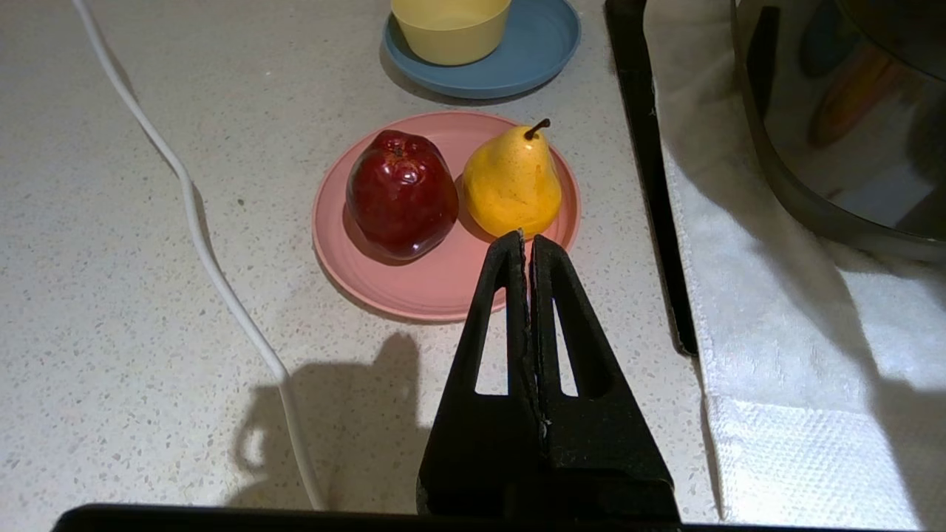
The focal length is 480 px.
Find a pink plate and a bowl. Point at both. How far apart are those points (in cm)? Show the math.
Pink plate: at (422, 289), depth ≈ 33.6 cm
Bowl: at (454, 35), depth ≈ 42.7 cm
Offset across the image ≈ 22.5 cm
Depth offset = 42.7 − 33.6 = 9.1 cm
Straight-line distance = √(offset across the image² + depth offset²) = √(22.5² + 9.1²) = 24.3 cm
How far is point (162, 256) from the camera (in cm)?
35.9
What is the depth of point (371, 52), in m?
0.484
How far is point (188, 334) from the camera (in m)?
0.326
